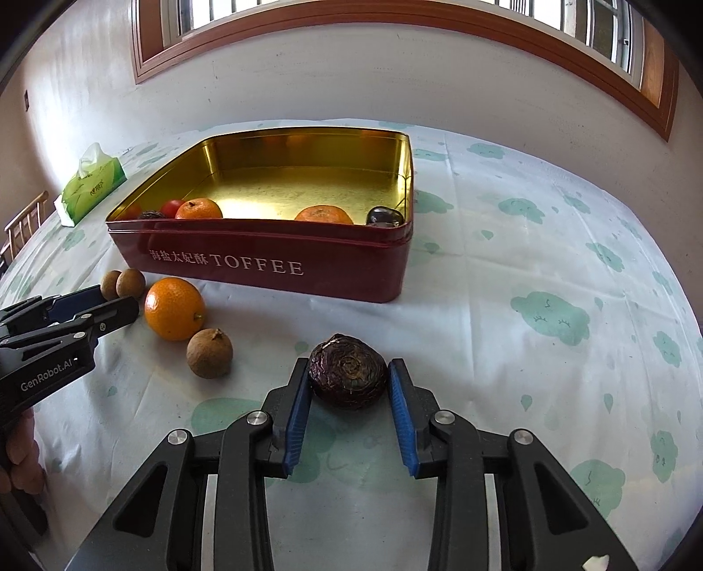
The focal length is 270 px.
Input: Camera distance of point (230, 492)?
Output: 4.6 centimeters
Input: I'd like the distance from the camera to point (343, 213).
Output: 16.4 centimeters
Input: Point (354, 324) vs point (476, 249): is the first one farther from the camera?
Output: no
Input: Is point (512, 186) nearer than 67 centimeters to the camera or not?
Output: yes
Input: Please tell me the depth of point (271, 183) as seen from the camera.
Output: 25.5 centimeters
